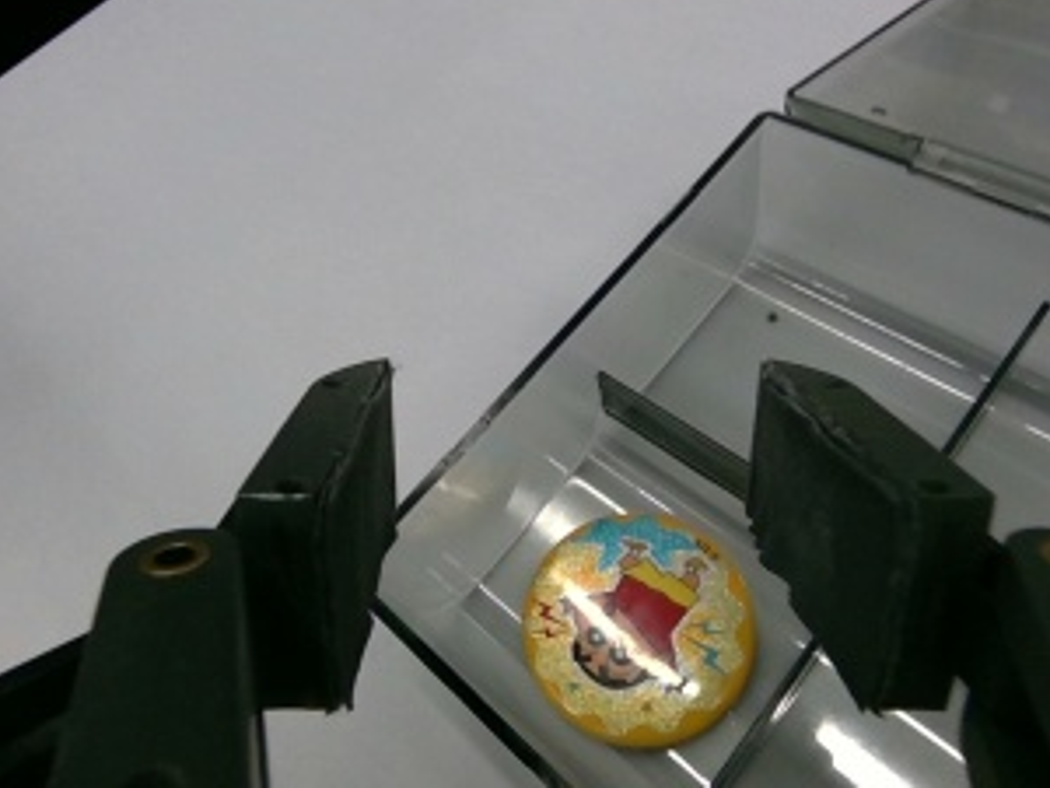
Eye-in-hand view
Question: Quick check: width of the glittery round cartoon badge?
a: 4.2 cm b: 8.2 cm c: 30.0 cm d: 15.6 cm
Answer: a

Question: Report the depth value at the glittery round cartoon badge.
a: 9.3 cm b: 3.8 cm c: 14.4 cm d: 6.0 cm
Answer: c

